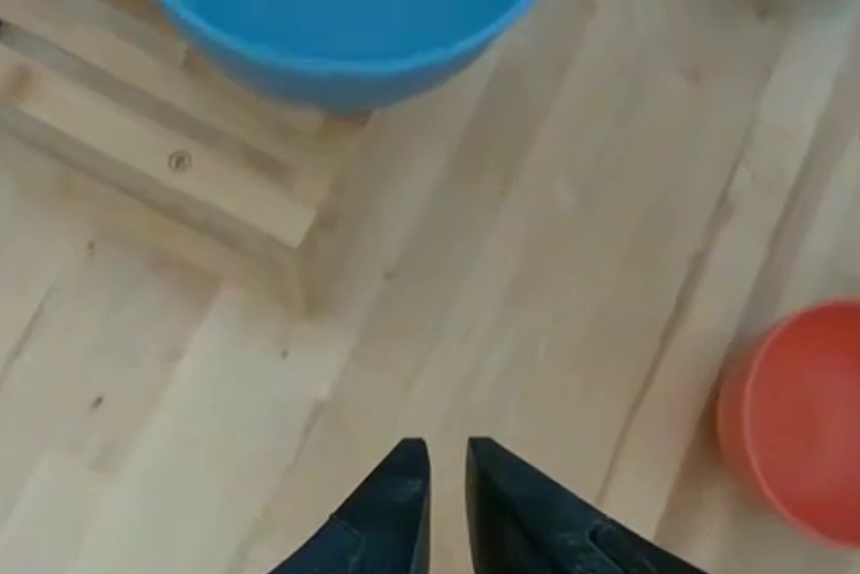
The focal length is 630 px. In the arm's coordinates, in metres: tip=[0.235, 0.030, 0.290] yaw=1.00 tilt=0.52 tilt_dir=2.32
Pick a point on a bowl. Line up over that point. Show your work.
Bowl: pixel (847, 419)
Where the gripper would land: (348, 455)
Gap right in the image ~ 0.339 m
Gap up in the image ~ 0.024 m
Image right, in the arm's axes = (cos(yaw), sin(yaw)) = (cos(1.00), sin(1.00)) = (0.540, 0.841)
Image up, in the arm's axes = (-sin(yaw), cos(yaw)) = (-0.841, 0.540)
Move = gap right * image right + gap up * image up = 0.339 * (0.540, 0.841) + 0.024 * (-0.841, 0.540) = (0.163, 0.298) m
Goal = tip + move = (0.235, 0.030) + (0.163, 0.298) = (0.398, 0.328) m
Distance to move = sqrt(0.163**2 + 0.298**2) = 0.340 m
Lined up before moving (within 0.02 m)? 0.340 >= 0.02, so no
